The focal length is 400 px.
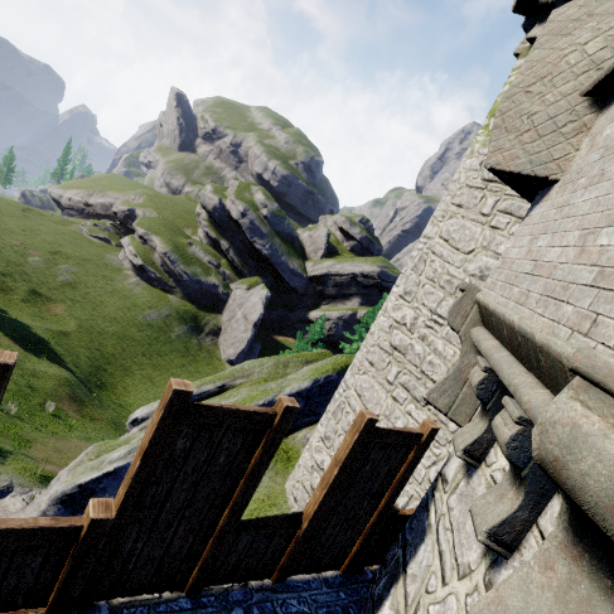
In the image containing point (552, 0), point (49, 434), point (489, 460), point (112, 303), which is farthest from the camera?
point (112, 303)

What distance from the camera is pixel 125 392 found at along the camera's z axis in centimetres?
3299

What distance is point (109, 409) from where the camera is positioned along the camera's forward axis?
96.2 ft

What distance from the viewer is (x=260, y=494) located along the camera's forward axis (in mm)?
10113

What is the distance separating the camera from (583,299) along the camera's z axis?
220cm

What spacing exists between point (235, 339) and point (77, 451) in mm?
25113

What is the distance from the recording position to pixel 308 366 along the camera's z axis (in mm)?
13150

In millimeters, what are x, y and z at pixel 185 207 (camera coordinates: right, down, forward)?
(-18511, -15365, 59418)

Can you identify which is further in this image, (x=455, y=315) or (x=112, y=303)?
(x=112, y=303)

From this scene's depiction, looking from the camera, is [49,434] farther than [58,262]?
No

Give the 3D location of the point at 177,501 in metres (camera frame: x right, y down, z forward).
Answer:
(-1.04, 1.51, 3.30)

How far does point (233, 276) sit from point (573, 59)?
1910 inches

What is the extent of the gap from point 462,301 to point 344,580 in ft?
11.1

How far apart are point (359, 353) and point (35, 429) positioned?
18.5m

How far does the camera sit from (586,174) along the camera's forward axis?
123 inches

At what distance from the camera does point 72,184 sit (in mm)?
60648

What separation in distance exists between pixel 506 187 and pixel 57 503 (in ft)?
41.1

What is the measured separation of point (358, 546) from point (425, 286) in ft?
15.7

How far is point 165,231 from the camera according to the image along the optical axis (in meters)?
49.4

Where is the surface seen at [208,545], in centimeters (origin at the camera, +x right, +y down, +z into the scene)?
(-87, 205, 369)

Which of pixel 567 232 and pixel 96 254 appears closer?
pixel 567 232

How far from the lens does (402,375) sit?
7.98m

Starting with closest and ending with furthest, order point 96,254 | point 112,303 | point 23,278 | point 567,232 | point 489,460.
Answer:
point 567,232 < point 489,460 < point 23,278 < point 112,303 < point 96,254
